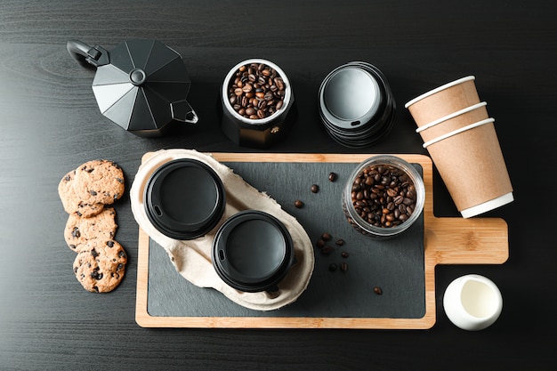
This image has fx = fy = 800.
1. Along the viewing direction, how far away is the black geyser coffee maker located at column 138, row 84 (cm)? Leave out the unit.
86.1
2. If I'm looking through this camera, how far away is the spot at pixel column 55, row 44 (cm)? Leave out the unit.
95.1
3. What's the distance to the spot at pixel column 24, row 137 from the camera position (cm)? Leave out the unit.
94.5
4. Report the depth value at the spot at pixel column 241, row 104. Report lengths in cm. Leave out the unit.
87.7
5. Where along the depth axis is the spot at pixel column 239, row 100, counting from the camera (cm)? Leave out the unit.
87.9
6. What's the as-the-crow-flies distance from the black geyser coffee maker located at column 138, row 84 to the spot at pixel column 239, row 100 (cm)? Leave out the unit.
11.1
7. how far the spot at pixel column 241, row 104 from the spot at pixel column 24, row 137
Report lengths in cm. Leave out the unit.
26.9
